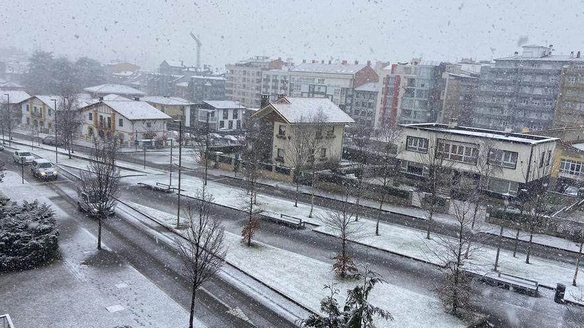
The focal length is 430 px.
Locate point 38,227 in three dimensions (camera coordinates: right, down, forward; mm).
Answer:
(-11928, 2994, 20344)

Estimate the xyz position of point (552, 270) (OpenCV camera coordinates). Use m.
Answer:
(13.36, 5.48, 22.20)

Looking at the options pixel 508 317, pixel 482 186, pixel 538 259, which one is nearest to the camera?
pixel 508 317

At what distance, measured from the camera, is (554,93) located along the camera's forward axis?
66.4 m

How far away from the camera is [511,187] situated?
116 ft

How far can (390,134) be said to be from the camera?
4791 centimetres

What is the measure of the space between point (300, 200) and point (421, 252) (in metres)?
12.8

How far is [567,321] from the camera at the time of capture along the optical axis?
55.8 ft

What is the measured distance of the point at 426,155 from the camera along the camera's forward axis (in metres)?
40.0

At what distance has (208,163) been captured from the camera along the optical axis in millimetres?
45812

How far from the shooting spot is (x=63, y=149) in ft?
173

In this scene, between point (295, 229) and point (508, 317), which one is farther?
point (295, 229)

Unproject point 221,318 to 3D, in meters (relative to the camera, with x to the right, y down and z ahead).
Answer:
(-2.55, 5.63, 15.75)

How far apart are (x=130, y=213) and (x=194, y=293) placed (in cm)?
1535

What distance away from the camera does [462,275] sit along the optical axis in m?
17.2

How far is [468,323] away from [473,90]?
67.2 meters

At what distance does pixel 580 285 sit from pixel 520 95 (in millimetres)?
57741

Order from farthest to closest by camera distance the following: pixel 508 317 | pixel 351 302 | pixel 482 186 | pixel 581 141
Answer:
1. pixel 581 141
2. pixel 482 186
3. pixel 508 317
4. pixel 351 302

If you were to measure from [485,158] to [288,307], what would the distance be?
25.7 meters

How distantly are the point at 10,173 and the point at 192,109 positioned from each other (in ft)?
133

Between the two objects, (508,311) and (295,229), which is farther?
(295,229)

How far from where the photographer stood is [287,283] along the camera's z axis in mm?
18734

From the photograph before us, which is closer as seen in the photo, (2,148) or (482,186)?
(482,186)
